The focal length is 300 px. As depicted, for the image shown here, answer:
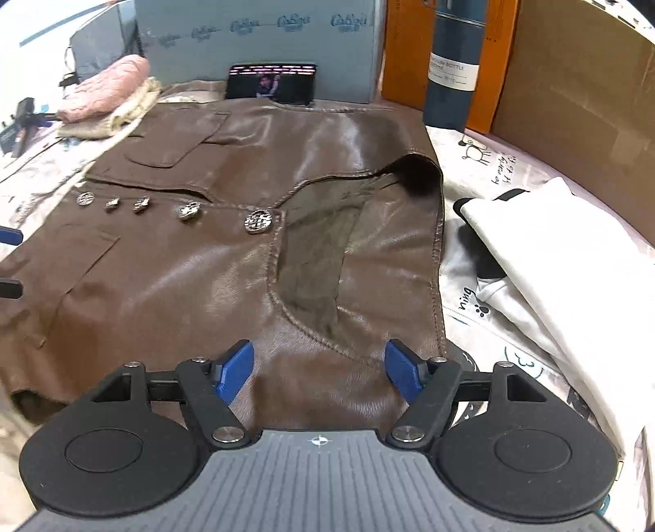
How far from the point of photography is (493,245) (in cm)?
18.6

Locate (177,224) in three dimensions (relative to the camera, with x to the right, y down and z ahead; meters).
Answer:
(-0.121, -0.041, 0.240)

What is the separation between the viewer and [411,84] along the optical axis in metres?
0.409

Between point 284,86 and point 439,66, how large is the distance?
0.795 ft

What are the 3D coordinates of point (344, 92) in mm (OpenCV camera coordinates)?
(41, -292, 433)

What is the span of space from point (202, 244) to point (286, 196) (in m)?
0.086

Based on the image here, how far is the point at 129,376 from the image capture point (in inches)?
3.02

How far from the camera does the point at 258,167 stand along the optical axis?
29.1 cm

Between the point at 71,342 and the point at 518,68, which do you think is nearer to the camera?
the point at 71,342

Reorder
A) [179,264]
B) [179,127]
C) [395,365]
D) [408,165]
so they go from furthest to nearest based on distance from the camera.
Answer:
[179,127] > [408,165] > [179,264] > [395,365]

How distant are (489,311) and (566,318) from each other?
0.192 ft

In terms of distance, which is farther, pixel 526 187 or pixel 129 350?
pixel 526 187

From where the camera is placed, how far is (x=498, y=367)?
0.269 feet

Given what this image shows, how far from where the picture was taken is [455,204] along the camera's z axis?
21.9 cm

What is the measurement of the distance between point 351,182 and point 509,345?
0.193 meters

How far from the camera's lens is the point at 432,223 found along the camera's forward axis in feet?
0.763

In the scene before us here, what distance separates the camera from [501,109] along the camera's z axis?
35.0 cm

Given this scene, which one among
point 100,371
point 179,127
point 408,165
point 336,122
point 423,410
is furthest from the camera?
point 179,127

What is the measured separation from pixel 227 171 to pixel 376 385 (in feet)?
0.793

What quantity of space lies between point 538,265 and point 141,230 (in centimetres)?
32.3

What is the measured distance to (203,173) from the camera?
0.942ft

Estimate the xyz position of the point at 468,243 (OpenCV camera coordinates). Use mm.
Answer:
(122, -24, 227)

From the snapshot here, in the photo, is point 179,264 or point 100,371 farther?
point 179,264
